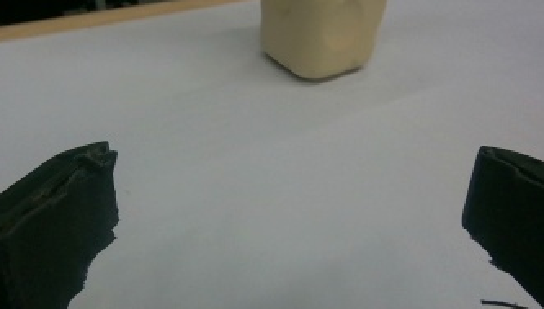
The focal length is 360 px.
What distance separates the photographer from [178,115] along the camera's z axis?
25.5cm

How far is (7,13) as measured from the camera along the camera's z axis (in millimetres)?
1394

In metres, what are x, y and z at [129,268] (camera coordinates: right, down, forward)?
(-0.067, 0.054, 0.165)

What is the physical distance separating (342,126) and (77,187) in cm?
20.9

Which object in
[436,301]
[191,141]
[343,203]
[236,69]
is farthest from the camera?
[236,69]

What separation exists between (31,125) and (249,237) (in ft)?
0.577

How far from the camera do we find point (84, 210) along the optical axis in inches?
2.81

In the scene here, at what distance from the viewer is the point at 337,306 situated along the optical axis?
6.30 inches

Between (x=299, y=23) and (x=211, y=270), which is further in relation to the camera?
(x=299, y=23)

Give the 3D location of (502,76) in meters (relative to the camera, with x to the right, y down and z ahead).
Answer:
(0.209, -0.071, 0.327)

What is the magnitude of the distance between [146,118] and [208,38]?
141 mm

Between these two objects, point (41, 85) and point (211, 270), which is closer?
point (211, 270)

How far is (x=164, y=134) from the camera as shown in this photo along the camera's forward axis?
0.238 meters

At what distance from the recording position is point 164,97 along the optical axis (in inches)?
10.65

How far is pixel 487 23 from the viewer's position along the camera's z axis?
0.420m

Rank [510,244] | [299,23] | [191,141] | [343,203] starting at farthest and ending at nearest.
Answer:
1. [299,23]
2. [191,141]
3. [343,203]
4. [510,244]

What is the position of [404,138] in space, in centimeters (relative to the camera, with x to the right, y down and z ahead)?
(9.2, -1.2, 25.2)

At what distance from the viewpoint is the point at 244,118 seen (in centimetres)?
25.7

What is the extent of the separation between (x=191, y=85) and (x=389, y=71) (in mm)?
176

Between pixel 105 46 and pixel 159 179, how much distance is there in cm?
19.1

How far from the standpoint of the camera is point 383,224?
19.5 cm

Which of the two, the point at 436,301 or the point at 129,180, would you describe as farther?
the point at 129,180

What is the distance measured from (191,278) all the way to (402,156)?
15.3 centimetres
